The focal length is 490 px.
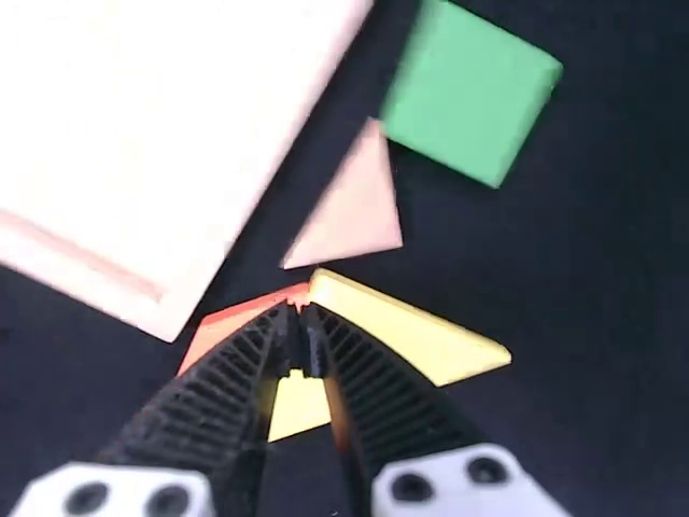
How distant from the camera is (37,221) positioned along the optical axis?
0.136 metres

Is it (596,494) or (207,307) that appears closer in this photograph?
(207,307)

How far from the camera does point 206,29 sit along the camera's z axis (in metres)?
0.126

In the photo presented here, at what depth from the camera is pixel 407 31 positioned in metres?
0.132

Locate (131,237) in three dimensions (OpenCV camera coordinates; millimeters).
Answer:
(-59, -4, 140)

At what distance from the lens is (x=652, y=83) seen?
14.3cm

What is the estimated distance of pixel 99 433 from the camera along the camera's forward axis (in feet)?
0.531

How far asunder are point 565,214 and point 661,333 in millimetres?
61

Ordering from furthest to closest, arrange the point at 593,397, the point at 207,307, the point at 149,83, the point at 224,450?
the point at 593,397 > the point at 207,307 > the point at 149,83 > the point at 224,450

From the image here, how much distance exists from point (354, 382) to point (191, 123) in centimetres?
8.2

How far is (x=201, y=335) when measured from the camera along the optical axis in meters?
0.144

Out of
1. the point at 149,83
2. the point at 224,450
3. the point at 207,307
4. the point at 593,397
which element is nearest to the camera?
the point at 224,450

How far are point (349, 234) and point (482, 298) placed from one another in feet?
0.171

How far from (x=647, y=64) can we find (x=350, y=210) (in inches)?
3.78

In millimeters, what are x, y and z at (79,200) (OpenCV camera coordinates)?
(-71, -14, 136)

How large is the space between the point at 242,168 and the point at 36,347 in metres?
0.086

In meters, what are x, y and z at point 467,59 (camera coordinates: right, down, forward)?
(0.034, -0.050, 0.129)

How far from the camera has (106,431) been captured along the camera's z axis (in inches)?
6.38

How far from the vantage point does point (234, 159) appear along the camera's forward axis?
0.135 metres

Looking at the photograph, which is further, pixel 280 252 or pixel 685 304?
pixel 685 304

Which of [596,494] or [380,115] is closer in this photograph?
[380,115]

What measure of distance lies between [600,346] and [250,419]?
13.4cm

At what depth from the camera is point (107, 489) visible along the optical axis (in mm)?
73
